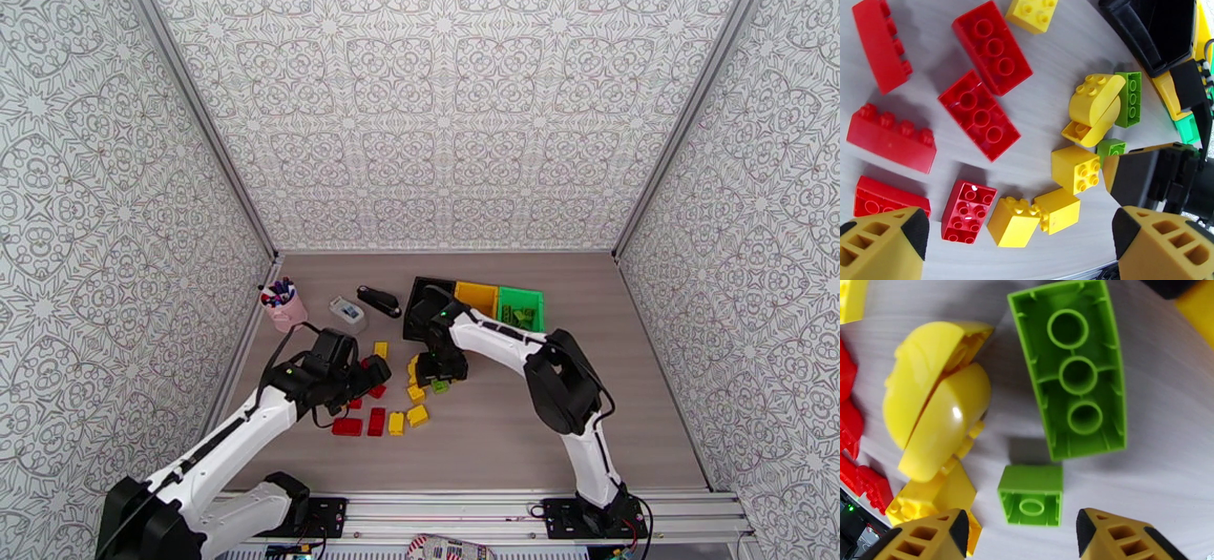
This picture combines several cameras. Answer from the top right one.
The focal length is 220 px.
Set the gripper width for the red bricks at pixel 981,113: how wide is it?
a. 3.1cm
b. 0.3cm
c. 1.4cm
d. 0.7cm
a.
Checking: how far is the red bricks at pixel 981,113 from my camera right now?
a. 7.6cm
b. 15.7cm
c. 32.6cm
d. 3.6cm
b.
